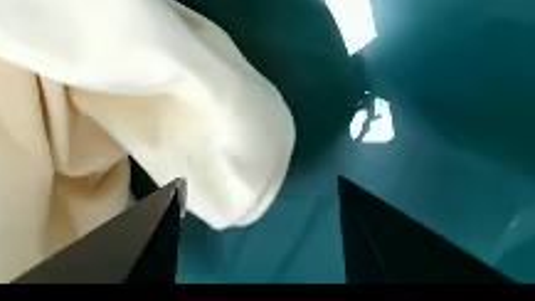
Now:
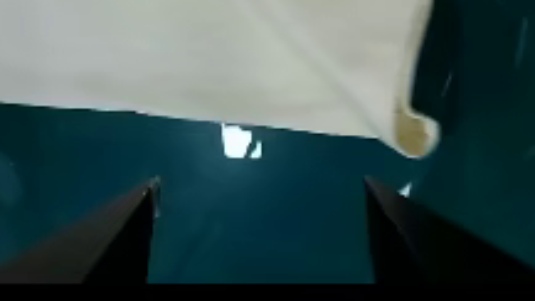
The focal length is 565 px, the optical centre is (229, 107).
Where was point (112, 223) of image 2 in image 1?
on the gripper
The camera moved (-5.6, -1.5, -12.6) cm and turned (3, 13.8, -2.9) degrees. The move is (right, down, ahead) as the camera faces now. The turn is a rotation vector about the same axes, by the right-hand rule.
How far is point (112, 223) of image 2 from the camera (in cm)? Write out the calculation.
Same point in image 1: it moves with the camera, so can't triangulate
Depth ≈ 13.4 cm
